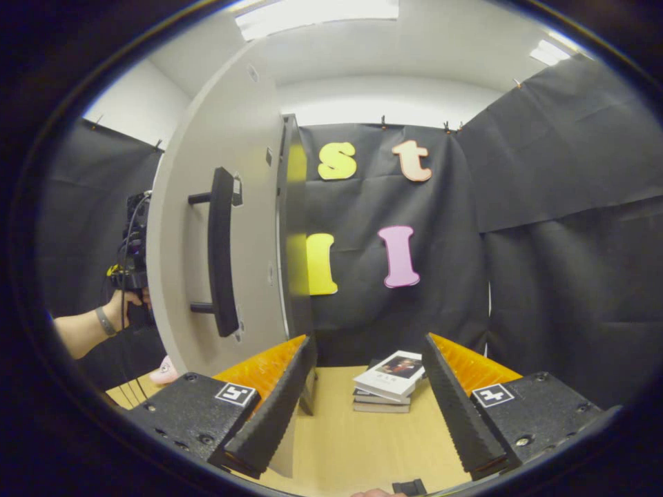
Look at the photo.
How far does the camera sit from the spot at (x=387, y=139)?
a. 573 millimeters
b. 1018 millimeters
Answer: b. 1018 millimeters
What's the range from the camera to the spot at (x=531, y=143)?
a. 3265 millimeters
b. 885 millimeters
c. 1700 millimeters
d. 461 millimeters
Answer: d. 461 millimeters
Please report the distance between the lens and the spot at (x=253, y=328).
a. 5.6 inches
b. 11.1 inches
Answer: b. 11.1 inches
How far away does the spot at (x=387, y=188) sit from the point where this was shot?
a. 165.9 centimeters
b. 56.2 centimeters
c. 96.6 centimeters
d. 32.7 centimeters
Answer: c. 96.6 centimeters
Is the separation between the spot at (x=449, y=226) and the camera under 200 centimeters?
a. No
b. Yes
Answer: b. Yes
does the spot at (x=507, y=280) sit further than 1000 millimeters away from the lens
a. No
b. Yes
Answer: a. No
